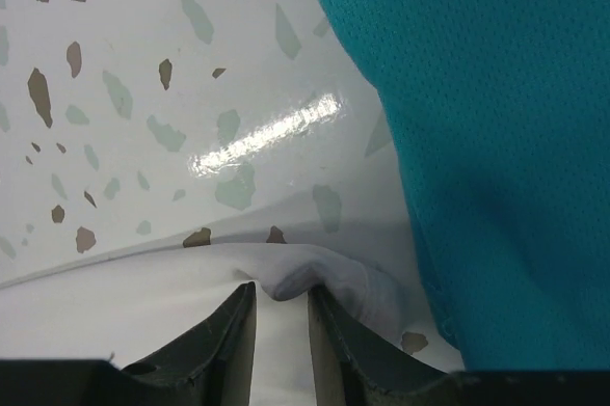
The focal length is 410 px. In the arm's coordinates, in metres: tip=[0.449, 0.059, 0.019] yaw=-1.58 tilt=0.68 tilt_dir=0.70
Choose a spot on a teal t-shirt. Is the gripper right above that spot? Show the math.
Teal t-shirt: pixel (491, 78)
Spot straight below the gripper: (285, 290)
Gap right in the image ~ 0.059 m
Gap up in the image ~ 0.074 m
Image right, in the arm's axes = (cos(yaw), sin(yaw)) = (cos(-1.58), sin(-1.58)) = (-0.009, -1.000)
Image up, in the arm's axes = (-sin(yaw), cos(yaw)) = (1.000, -0.009)
Move = gap right * image right + gap up * image up = 0.059 * (-0.009, -1.000) + 0.074 * (1.000, -0.009) = (0.073, -0.060) m
New position = tip + move = (0.449, 0.059) + (0.073, -0.060) = (0.522, -0.001) m
Distance to move = sqrt(0.073**2 + (-0.060)**2) = 0.094 m
Lined up (within 0.02 m)? 0.094 >= 0.02, so no
